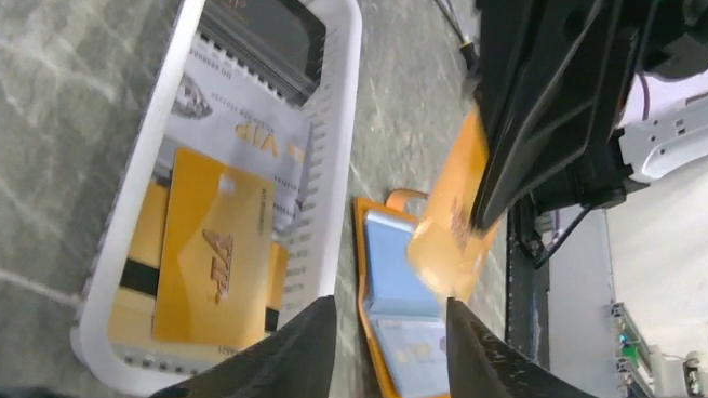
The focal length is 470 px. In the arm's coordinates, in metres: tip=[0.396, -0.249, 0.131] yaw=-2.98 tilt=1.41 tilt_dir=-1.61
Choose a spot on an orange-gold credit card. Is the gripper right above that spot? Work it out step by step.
Orange-gold credit card: at (214, 266)
Going straight down, the gripper lands at: (214, 348)
Gap right in the picture ≈ -0.008 m
Gap up in the picture ≈ 0.037 m
Picture right, in the arm's axes = (cos(yaw), sin(yaw)) = (cos(-2.98), sin(-2.98)) = (-0.987, -0.161)
Picture up, in the arm's axes = (-sin(yaw), cos(yaw)) = (0.161, -0.987)
Move = gap right × picture right + gap up × picture up = -0.008 × (-0.987, -0.161) + 0.037 × (0.161, -0.987) = (0.014, -0.035) m
Target = tip + move = (0.396, -0.249) + (0.014, -0.035) = (0.410, -0.284) m
Distance to move = √(0.014² + (-0.035)²) = 0.038 m
Lined up (within 0.02 m)? 0.038 ≥ 0.02, so no
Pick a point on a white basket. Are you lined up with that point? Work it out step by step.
White basket: at (314, 243)
Going straight down, the gripper lands at: (214, 348)
Gap right in the picture ≈ 0.036 m
Gap up in the picture ≈ 0.060 m
Picture right, in the arm's axes = (cos(yaw), sin(yaw)) = (cos(-2.98), sin(-2.98)) = (-0.987, -0.161)
Picture up, in the arm's axes = (-sin(yaw), cos(yaw)) = (0.161, -0.987)
Move = gap right × picture right + gap up × picture up = 0.036 × (-0.987, -0.161) + 0.060 × (0.161, -0.987) = (-0.026, -0.065) m
Target = tip + move = (0.396, -0.249) + (-0.026, -0.065) = (0.370, -0.314) m
Distance to move = √((-0.026)² + (-0.065)²) = 0.070 m
Lined up (within 0.02 m)? 0.070 ≥ 0.02, so no
